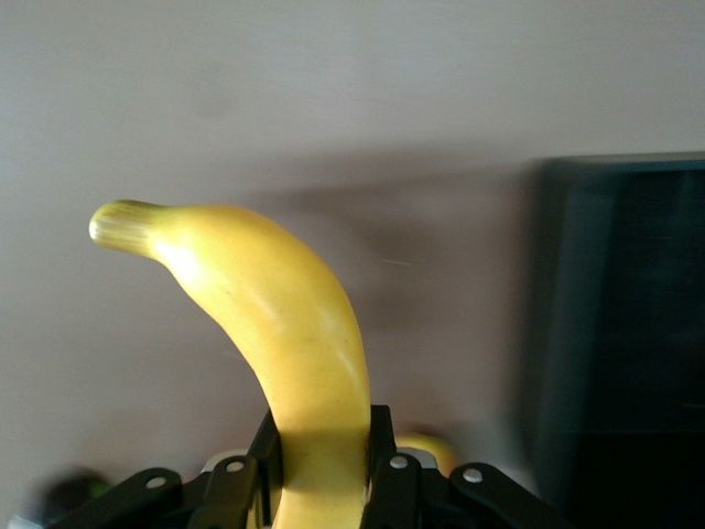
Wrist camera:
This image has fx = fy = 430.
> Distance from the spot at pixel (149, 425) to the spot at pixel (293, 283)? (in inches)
12 inches.
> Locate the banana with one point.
(277, 320)
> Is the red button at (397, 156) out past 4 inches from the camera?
Not in the image.
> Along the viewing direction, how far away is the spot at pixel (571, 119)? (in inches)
10 inches.
